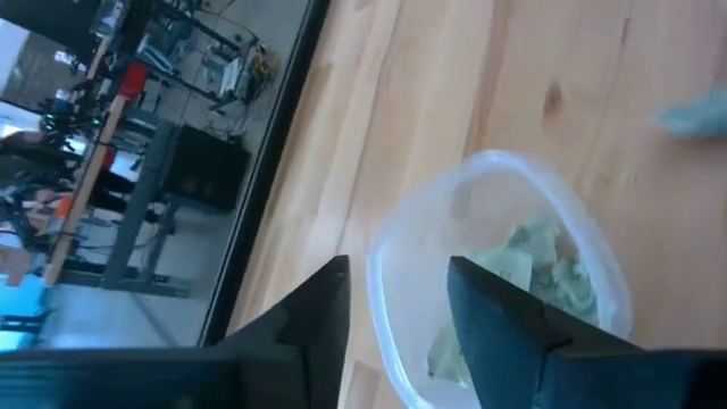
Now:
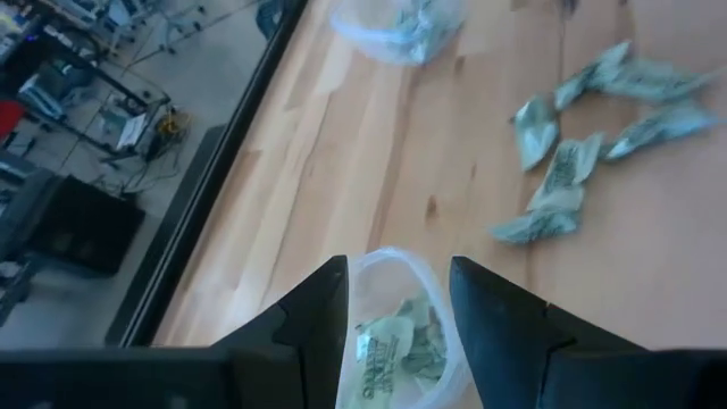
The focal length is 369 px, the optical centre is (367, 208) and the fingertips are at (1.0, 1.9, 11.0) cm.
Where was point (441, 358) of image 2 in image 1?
[576, 307]
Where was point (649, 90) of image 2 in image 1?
out of view
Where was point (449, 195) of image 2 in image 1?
[582, 79]
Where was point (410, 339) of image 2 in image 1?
[528, 278]
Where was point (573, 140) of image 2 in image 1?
out of view
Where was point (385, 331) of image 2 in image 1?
[491, 267]
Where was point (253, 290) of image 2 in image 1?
[334, 218]
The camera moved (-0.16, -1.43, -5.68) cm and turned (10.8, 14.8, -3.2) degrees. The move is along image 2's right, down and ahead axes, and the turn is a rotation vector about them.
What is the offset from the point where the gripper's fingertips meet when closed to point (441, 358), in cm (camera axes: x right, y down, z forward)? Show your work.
In image 1: (576, 307)
Lens distortion: small
Without the rotation = (576, 307) rotated by (-10.8, -14.8, 3.2) degrees = (466, 381)
Parallax in x = 466 - 441 = 25 px
Pixels from centre = 466 - 367 = 99 px
Depth = (focal length * move right - pixels from centre * move ahead) / parallax = (369 * (-0.16) - 99 * (-5.68)) / 25 = (-59.04 - (-562.32)) / 25 = 503.28 / 25 = 20.1 cm
Right of the camera = (x - centre x) * depth / focal length = (441 - 367) * 20.1 / 369 = 4.0 cm
Down from the camera = (y - centre y) * depth / focal length = (358 - 208) * 20.1 / 369 = 8.2 cm
Offset = (right, down, depth) - fingertips = (4.0, 8.2, 20.1) - (1.0, 1.9, 11.0) = (3.0, 6.3, 9.1) cm
Is that point where the fingertips would close? no
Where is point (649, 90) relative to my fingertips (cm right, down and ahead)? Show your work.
In image 1: out of view, so can't triangulate
Estimated depth: about 22.0 cm
Right of the camera: about 17.1 cm
Down from the camera: about -7.1 cm
Offset = (right, down, depth) - fingertips = (17.1, -7.1, 22.0) - (1.0, 1.9, 11.0) = (16.1, -9.0, 11.0) cm
Is that point where the fingertips would close? no
